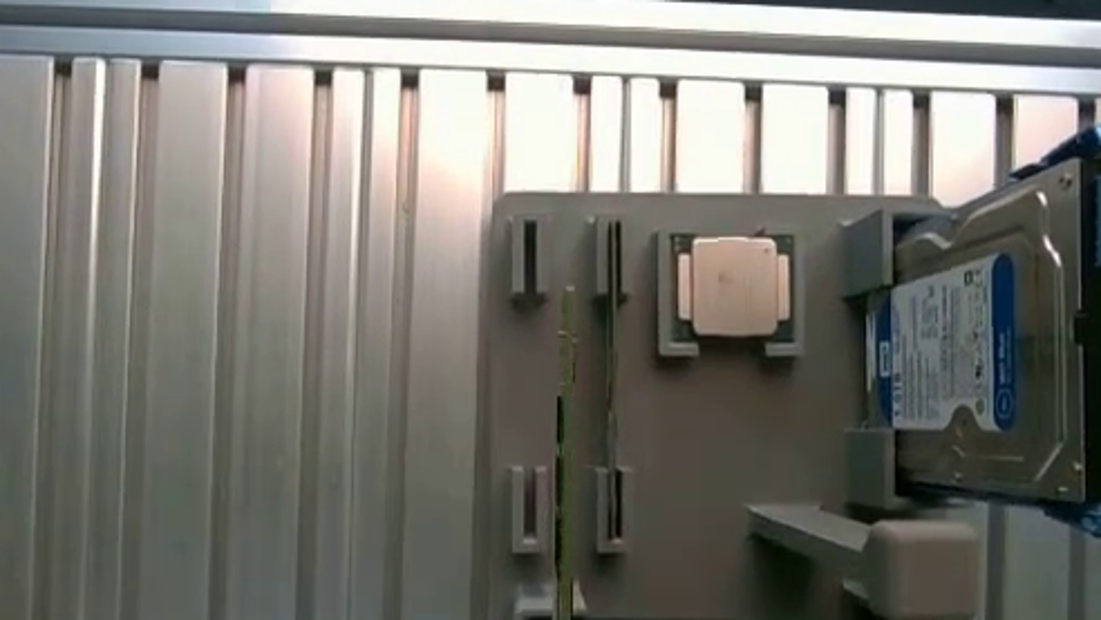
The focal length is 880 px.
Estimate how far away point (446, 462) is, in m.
0.40
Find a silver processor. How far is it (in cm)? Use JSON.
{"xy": [735, 287], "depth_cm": 38.4}
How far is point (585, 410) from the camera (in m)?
0.40
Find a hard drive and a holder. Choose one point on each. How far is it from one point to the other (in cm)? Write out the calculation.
Hard drive: at (981, 363), depth ≈ 30.0 cm
Holder: at (788, 446), depth ≈ 39.8 cm
Gap across the image ≈ 4.9 cm
Depth gap = 39.8 - 30.0 = 9.8 cm
Total distance = √(gap across the image² + depth gap²) = √(4.9² + 9.8²) = 11.0 cm
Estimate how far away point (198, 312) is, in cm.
39.9
